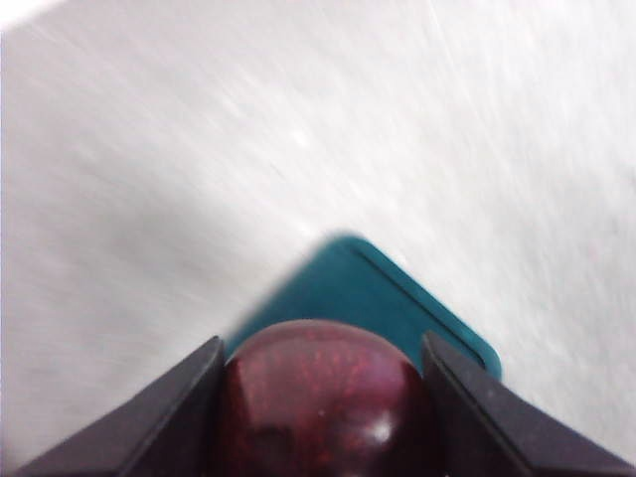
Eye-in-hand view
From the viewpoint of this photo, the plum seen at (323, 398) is 3.9 in away.
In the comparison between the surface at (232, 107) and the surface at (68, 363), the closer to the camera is the surface at (68, 363).
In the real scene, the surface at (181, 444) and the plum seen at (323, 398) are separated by 1.2 in, point to point.
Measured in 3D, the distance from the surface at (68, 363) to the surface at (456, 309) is 11.1 in.
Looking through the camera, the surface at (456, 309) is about 13.9 in away.
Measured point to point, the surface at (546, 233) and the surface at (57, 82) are 17.6 in apart.
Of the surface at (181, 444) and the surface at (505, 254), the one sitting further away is the surface at (505, 254).
